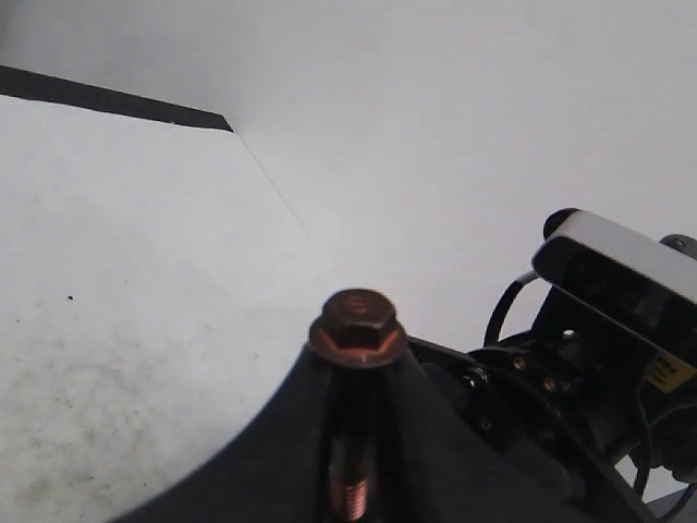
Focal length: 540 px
1. If I'm looking through this camera, how far away is the rusty bolt seen at (356, 332)?
4.1 inches
2. Ignore everything else; how wide is the rusty bolt seen at (356, 332)?
0.7 inches
